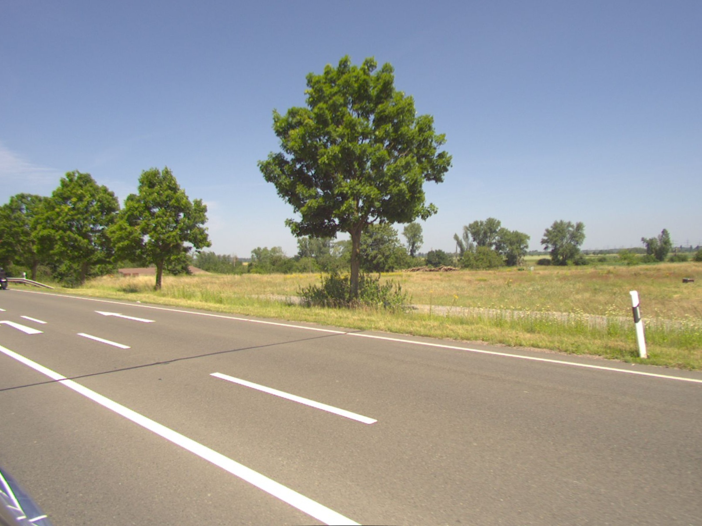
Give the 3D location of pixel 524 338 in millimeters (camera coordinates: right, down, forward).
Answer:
(3336, 1405, 8399)

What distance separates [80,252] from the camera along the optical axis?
35787 mm

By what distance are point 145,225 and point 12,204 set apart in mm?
31930

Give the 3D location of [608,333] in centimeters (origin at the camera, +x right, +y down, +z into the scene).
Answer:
(530, 142, 901)

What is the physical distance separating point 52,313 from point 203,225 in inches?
473

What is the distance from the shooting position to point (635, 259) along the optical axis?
7770cm

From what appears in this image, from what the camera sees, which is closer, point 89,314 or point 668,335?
point 668,335

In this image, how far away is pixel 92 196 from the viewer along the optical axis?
35221 mm

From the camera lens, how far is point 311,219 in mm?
14182

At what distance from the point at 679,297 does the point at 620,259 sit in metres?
67.0

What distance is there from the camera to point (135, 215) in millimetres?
24273

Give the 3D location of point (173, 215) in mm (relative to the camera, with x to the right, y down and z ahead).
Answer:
(-10645, -2799, 26132)

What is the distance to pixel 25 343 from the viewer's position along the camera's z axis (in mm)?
8738

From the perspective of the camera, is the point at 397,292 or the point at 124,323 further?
the point at 397,292

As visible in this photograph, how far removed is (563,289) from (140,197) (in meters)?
26.0

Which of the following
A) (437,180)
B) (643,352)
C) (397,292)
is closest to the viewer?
(643,352)

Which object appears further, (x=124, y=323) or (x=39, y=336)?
(x=124, y=323)

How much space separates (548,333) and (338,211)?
7.71 metres

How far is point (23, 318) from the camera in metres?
13.5

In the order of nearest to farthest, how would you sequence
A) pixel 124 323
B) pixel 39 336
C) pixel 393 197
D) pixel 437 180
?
pixel 39 336
pixel 124 323
pixel 393 197
pixel 437 180

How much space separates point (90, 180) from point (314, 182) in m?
29.1

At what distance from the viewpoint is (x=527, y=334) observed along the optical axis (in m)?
9.40

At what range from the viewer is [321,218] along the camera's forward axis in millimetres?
14275
